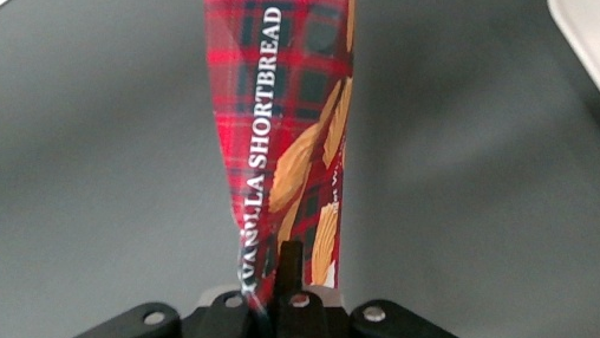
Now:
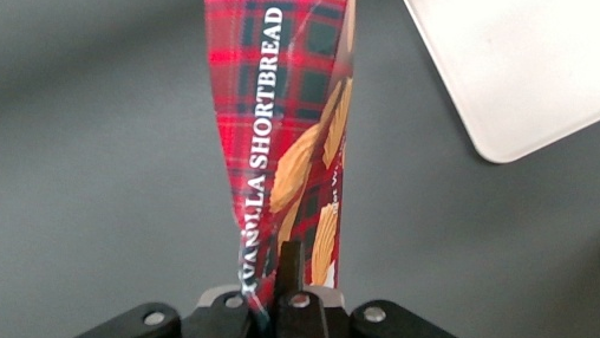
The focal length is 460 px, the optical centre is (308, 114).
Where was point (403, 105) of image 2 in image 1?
[576, 235]
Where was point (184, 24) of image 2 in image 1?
[160, 111]
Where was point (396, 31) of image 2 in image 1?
[550, 94]
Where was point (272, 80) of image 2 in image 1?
moved
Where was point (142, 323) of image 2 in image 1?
on the gripper
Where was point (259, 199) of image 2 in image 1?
moved
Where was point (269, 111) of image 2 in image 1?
moved
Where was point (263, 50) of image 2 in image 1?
moved
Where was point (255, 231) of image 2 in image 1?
moved
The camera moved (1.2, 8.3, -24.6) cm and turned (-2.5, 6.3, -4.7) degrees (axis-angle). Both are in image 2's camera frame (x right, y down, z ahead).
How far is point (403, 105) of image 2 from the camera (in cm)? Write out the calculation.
In image 1: (576, 235)
Lens distortion: small
Corrected for the turn = (576, 235) rotated by (2.5, -6.3, 4.7) degrees = (501, 226)
Disparity in y = 226 - 105 = 121 px
Pixels from centre = 226 - 114 = 112 px
Depth = (focal length × move down - pixels from centre × move ahead) / disparity = (460 × 8.3 - 112 × (-24.6)) / 121 = (3818 - (-2755.2)) / 121 = 6573.2 / 121 = 54.3 cm
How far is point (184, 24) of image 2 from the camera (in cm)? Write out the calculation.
In image 1: (160, 111)
Lens distortion: small
Corrected for the turn = (160, 111) rotated by (2.5, -6.3, 4.7) degrees = (103, 76)
Disparity in x = 103 - 184 = -81 px
Pixels from centre = 103 - 308 = -205 px
Depth = (focal length × move right - pixels from centre × move ahead) / disparity = (460 × 1.2 - (-205) × (-24.6)) / (-81) = (552 - 5043) / (-81) = -4491 / (-81) = 55.4 cm
